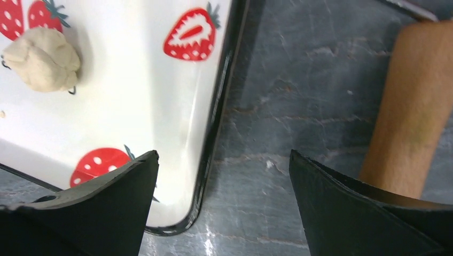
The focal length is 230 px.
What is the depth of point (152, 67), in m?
0.158
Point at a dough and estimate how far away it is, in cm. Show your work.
Position in the image: (40, 55)
Endpoints: (23, 81), (68, 42)
Apparent span = sqrt((68 - 23)^2 + (81 - 42)^2) = 60 px
True span: about 3.9 cm
Distance = focal length * true span / apparent span = 230 * 3.9 / 60 = 14.9 cm
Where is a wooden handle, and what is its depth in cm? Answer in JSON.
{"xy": [417, 97], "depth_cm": 10.0}
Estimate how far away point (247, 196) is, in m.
0.172
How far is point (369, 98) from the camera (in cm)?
12.9
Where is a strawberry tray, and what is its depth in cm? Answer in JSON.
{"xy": [156, 46], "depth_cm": 15.2}
